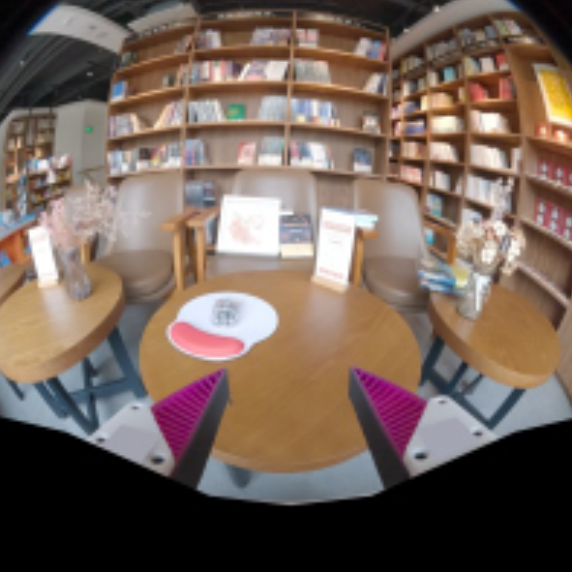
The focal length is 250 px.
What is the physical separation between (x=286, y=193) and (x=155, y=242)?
75.5 cm

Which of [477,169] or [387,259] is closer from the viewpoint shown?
[387,259]

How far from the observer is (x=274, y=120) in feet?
5.85

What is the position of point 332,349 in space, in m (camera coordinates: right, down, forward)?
(0.094, 0.130, 0.499)

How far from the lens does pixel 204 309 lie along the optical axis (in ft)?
1.95

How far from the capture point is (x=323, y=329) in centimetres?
56.1

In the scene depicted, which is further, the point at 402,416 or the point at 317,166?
the point at 317,166

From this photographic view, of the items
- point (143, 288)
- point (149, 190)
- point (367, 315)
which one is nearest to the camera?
point (367, 315)

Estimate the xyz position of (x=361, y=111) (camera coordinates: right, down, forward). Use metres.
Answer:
(0.725, -1.673, 1.946)

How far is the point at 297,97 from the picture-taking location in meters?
1.86

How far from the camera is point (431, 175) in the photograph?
275.2 cm

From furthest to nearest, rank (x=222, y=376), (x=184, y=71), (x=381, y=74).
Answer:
1. (x=381, y=74)
2. (x=184, y=71)
3. (x=222, y=376)

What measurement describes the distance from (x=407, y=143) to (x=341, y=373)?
3.97 metres

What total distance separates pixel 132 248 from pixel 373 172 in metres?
2.17

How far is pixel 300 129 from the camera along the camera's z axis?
6.464ft

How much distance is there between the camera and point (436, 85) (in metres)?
1.90

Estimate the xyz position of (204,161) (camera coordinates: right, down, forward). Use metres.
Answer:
(-0.723, -1.091, 1.965)

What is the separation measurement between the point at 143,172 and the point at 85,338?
2.11 meters

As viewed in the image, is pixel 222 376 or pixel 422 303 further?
pixel 422 303

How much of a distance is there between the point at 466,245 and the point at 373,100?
2059mm

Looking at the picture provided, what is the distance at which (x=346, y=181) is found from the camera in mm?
2298

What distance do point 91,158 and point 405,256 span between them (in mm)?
5895

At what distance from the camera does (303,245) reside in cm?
121.2
